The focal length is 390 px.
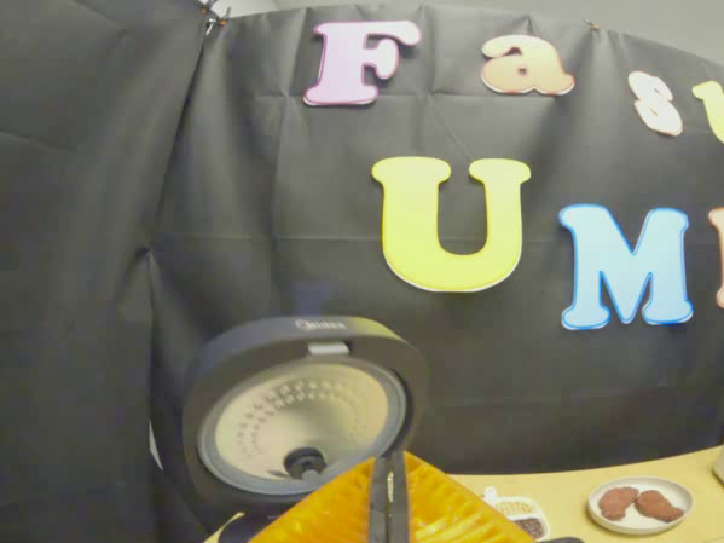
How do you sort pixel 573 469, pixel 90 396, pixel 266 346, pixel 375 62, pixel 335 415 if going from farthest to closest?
pixel 375 62 → pixel 573 469 → pixel 90 396 → pixel 335 415 → pixel 266 346

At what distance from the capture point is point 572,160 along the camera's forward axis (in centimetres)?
83.1

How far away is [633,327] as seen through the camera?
2.518 ft

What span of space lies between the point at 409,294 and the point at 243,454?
564mm

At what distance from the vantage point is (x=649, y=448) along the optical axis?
2.382ft

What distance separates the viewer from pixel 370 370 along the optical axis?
0.364m

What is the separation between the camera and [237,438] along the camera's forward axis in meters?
0.326

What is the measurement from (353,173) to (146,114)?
57.6cm

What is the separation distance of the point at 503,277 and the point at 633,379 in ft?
1.542

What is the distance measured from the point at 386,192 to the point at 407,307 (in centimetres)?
30.1

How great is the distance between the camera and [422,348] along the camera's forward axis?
80.9cm

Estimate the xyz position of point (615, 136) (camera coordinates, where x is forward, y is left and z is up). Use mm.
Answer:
(821, -683, 421)

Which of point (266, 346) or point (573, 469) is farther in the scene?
point (573, 469)

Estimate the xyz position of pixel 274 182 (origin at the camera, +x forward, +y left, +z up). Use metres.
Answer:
(0.893, 0.212, 0.244)

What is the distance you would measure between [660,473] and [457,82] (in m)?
1.241

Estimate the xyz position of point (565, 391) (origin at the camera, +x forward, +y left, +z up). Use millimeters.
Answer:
(772, -471, -321)

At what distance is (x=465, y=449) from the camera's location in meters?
0.782

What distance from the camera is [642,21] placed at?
1.079 metres

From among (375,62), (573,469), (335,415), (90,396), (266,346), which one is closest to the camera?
(266,346)

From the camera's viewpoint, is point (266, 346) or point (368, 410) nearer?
point (266, 346)

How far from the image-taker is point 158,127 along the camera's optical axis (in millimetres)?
842

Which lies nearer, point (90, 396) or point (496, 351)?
point (90, 396)

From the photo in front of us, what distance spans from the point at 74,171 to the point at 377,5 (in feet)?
3.563
